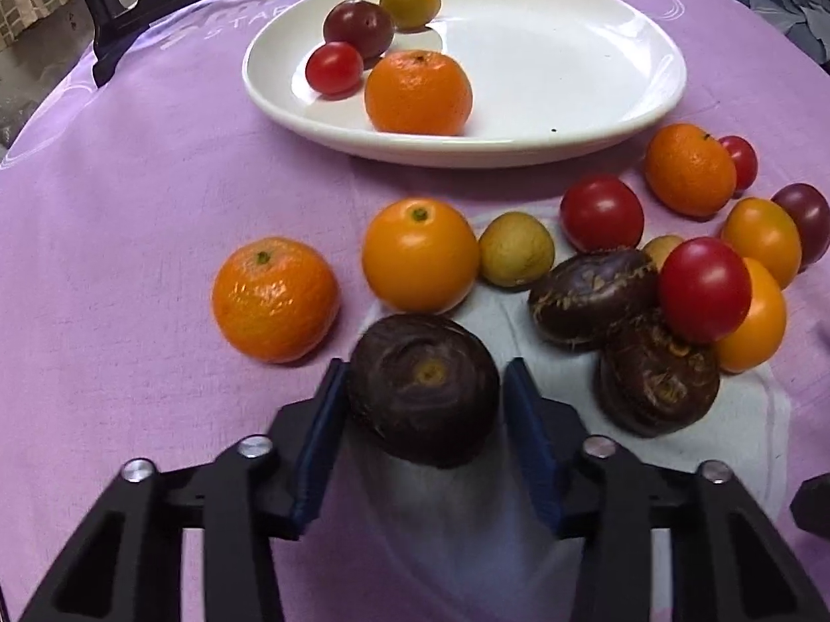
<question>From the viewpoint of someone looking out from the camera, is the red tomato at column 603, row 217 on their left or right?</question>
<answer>right</answer>
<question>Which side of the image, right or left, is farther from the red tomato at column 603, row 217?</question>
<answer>left</answer>
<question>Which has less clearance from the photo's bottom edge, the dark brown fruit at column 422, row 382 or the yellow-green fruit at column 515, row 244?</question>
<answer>the dark brown fruit</answer>
